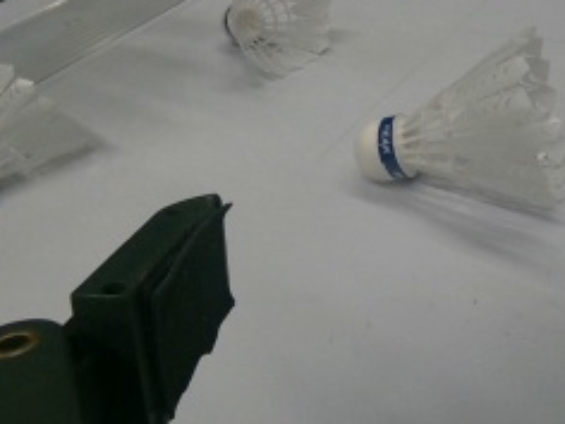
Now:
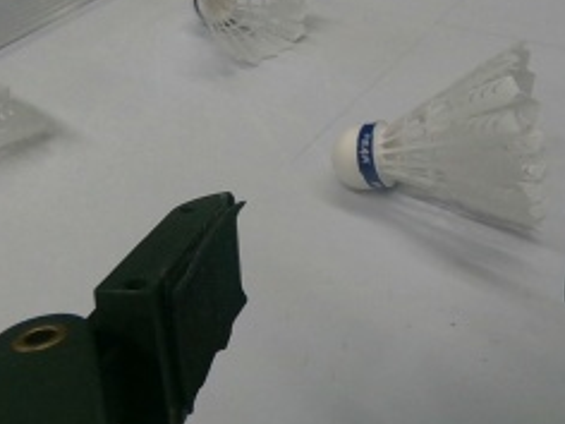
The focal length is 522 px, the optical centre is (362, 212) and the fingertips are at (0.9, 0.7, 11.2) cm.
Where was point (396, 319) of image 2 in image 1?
[418, 299]
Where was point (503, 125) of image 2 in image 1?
[516, 102]
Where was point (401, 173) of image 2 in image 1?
[421, 161]
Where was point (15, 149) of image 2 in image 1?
[61, 162]
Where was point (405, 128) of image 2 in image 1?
[423, 116]
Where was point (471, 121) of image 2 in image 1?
[485, 103]
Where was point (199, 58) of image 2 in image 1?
[230, 74]
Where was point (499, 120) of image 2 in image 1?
[511, 98]
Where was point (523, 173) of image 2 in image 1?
[542, 159]
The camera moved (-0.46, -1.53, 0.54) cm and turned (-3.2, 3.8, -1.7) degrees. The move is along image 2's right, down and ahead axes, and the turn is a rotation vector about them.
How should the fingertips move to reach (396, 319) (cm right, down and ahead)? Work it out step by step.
In image 1: (418, 299)
Lens distortion: small
Corrected for the turn = (418, 299) rotated by (3.2, -3.8, 1.7) degrees = (381, 270)
Disparity in y = 270 - 319 = -49 px
Pixels from centre = 270 - 212 = 58 px
Depth = (focal length × move down - pixels from centre × move ahead) / disparity = (522 × (-1.53) - 58 × 0.54) / (-49) = (-798.66 - 31.32) / (-49) = -829.98 / (-49) = 16.9 cm
Right of the camera = (x - centre x) × depth / focal length = (396 - 362) × 16.9 / 522 = 1.1 cm
Down from the camera = (y - centre y) × depth / focal length = (319 - 212) × 16.9 / 522 = 3.5 cm
Offset = (right, down, depth) - fingertips = (1.1, 3.5, 16.9) - (0.9, 0.7, 11.2) = (0.2, 2.8, 5.7) cm
Is that point where the fingertips would close? no
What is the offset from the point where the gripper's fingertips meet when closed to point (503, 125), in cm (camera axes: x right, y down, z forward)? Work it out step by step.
In image 1: (516, 102)
Lens distortion: small
Corrected for the turn = (516, 102) rotated by (3.2, -3.8, 1.7) degrees = (484, 77)
Disparity in y = 77 - 125 = -48 px
Pixels from centre = 77 - 212 = -135 px
Depth = (focal length × move down - pixels from centre × move ahead) / disparity = (522 × (-1.53) - (-135) × 0.54) / (-48) = (-798.66 - (-72.9)) / (-48) = -725.76 / (-48) = 15.1 cm
Right of the camera = (x - centre x) × depth / focal length = (503 - 362) × 15.1 / 522 = 4.1 cm
Down from the camera = (y - centre y) × depth / focal length = (125 - 212) × 15.1 / 522 = -2.5 cm
Offset = (right, down, depth) - fingertips = (4.1, -2.5, 15.1) - (0.9, 0.7, 11.2) = (3.2, -3.2, 3.9) cm
Is that point where the fingertips would close? no
